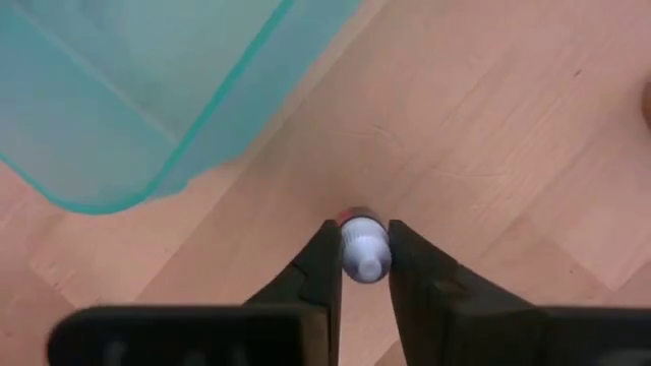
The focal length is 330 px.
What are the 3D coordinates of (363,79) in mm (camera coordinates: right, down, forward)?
(16, -41, 132)

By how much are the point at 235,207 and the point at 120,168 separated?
5.1cm

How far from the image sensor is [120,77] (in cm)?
13.6

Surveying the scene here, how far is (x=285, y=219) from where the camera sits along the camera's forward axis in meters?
0.139

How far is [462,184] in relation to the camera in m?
0.134

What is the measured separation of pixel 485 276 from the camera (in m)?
0.137

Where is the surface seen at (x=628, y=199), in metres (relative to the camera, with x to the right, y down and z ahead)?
(0.122, 0.007, 0.131)

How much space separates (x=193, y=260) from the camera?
14.2 centimetres

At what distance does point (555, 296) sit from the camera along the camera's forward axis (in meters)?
0.136

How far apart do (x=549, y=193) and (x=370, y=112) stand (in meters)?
0.079

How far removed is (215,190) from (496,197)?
0.381 ft

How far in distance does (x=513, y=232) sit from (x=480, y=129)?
44 millimetres

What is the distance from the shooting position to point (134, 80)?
5.36 inches

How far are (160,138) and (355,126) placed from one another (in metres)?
0.081

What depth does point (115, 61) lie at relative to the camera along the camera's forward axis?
13.6 cm

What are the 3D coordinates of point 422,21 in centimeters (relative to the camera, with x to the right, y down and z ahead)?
(3.9, -6.3, 12.9)

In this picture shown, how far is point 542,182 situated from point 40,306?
0.223 meters

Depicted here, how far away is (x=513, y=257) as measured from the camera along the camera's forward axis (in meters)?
0.135
